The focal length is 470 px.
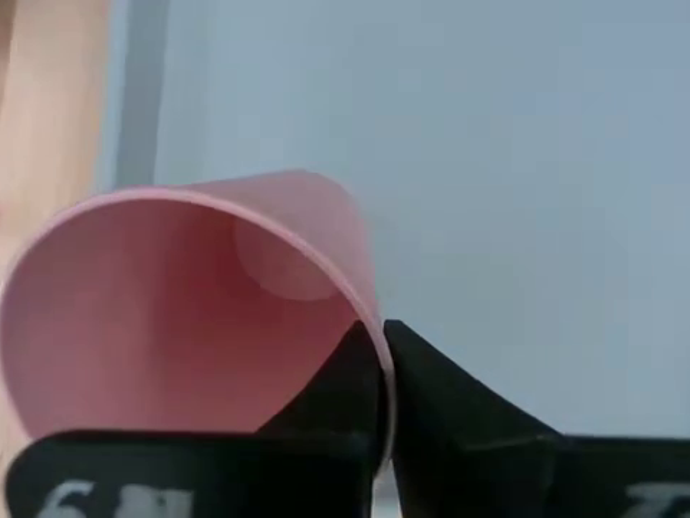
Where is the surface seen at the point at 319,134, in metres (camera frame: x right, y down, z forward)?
(-0.013, -0.065, 0.244)

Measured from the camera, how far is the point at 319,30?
247mm

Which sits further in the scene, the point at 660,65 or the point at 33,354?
the point at 660,65

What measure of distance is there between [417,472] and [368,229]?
0.571 feet

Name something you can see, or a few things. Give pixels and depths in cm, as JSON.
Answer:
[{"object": "pink cup", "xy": [187, 301], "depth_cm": 15.4}]

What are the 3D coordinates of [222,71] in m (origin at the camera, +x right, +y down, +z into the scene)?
(-0.065, -0.099, 0.244)

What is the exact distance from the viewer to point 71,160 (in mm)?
242

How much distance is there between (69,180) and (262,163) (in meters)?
0.103

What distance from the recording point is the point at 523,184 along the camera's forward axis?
24.5 cm

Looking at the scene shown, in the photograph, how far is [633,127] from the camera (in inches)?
9.77

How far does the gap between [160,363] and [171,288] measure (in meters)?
0.025

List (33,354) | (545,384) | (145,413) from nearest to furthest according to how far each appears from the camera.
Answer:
(33,354), (145,413), (545,384)

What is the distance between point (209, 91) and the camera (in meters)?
0.243

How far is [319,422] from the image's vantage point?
6.1 cm

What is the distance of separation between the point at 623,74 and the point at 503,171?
0.272 feet

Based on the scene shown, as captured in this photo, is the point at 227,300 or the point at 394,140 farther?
the point at 394,140

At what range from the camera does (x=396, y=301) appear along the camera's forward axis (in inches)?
9.47

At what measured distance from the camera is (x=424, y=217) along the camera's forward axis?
0.798 feet
